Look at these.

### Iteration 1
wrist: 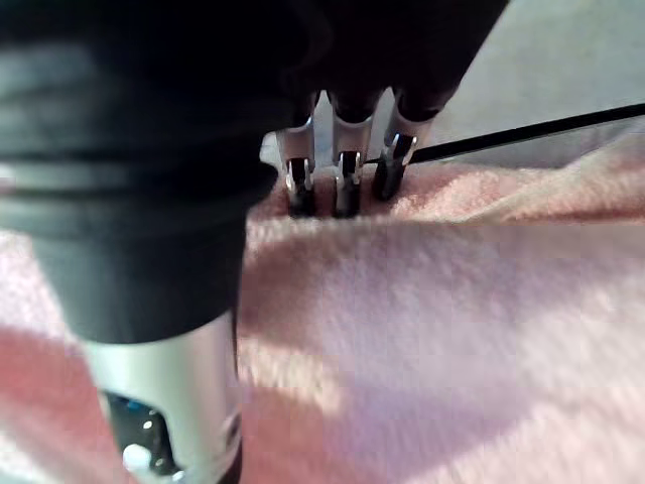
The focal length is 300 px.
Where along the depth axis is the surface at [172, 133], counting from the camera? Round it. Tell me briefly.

4cm, roughly.

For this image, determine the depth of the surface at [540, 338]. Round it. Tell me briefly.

Looks like 9cm.

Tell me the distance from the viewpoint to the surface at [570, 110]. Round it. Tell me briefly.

Looks like 11cm.

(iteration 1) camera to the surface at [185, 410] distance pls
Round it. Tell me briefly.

Around 6cm.


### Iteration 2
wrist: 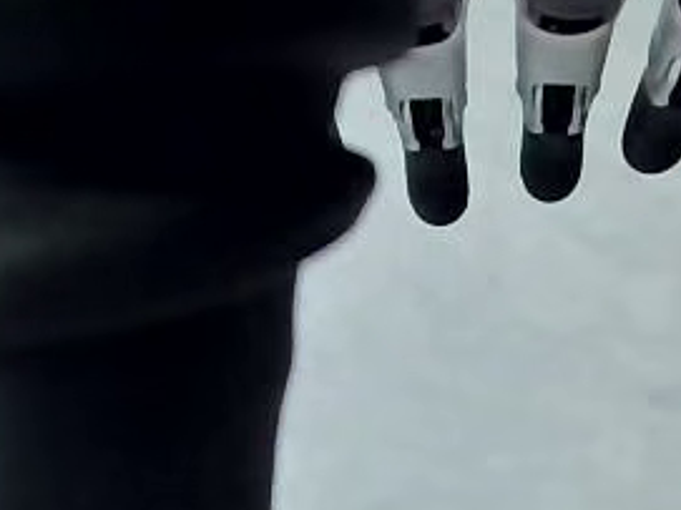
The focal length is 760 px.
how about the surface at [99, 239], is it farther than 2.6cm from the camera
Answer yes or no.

Yes

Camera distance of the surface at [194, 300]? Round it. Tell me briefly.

Roughly 6cm.

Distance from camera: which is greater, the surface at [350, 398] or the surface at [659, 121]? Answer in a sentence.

I think the surface at [350, 398].

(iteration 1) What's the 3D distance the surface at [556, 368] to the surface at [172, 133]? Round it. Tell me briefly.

~12cm

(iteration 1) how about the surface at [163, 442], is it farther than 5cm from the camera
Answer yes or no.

Yes

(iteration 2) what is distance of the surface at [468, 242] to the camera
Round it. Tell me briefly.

Roughly 32cm from the viewpoint.

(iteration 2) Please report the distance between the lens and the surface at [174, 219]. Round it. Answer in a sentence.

It's 5cm away.

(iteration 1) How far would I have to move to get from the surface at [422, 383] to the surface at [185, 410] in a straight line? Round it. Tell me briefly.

Around 7cm.

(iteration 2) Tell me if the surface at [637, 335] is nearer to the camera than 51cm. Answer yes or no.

Yes

